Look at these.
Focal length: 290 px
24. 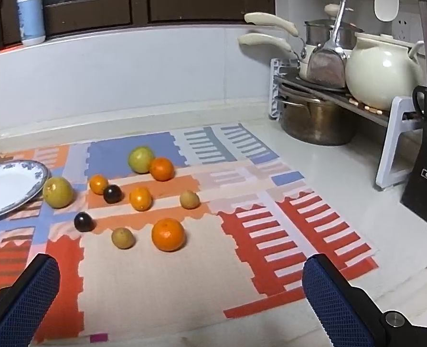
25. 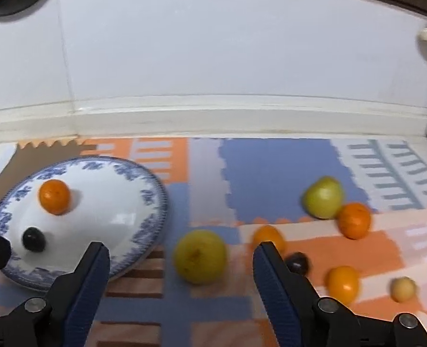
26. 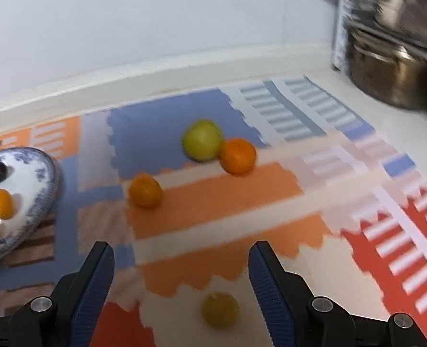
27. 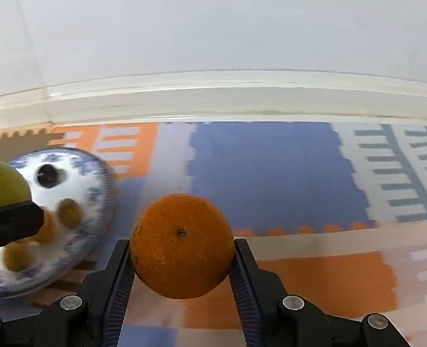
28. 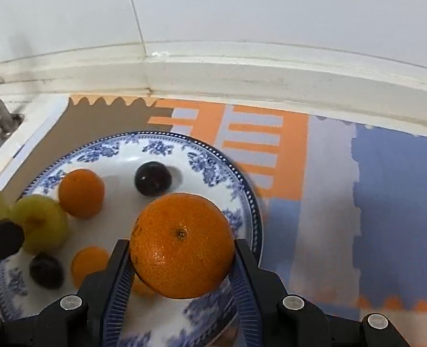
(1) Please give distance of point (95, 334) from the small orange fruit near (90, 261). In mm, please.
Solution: 117
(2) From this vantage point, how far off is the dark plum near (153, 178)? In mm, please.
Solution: 222
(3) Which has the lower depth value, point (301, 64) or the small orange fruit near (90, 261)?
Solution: small orange fruit near (90, 261)
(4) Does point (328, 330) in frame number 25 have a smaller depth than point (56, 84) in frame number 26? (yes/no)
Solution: Yes.
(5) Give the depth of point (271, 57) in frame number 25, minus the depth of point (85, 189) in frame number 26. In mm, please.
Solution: 121
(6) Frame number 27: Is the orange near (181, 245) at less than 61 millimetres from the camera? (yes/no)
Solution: No.
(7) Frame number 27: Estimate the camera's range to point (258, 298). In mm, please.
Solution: 81
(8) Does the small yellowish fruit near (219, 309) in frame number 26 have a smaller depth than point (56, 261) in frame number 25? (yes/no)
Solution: Yes.
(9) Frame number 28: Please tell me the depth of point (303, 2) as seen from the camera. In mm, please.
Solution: 236
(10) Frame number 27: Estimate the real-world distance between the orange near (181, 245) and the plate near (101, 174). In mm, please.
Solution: 239
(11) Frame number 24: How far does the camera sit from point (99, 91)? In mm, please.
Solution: 623
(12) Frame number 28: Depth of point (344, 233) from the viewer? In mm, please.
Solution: 198
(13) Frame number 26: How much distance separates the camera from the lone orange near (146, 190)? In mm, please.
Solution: 277
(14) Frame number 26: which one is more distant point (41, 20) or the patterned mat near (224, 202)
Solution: point (41, 20)
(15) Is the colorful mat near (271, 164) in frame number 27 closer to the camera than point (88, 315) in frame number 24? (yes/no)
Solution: No.
